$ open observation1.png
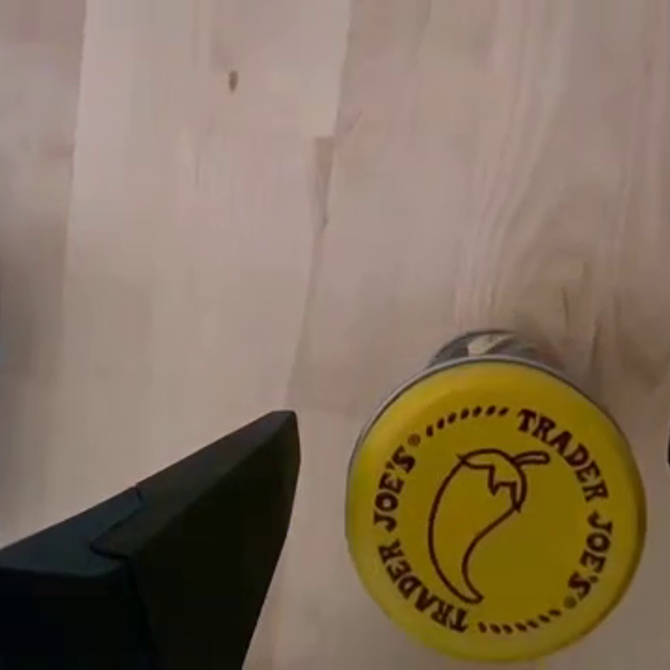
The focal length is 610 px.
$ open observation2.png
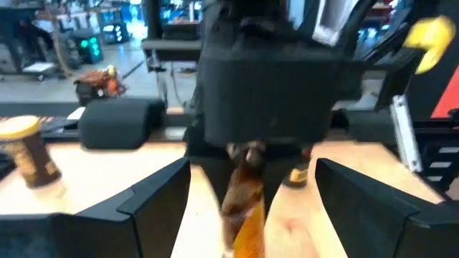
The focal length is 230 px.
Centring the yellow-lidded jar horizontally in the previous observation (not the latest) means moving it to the left.
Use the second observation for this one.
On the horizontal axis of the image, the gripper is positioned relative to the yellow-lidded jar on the right.
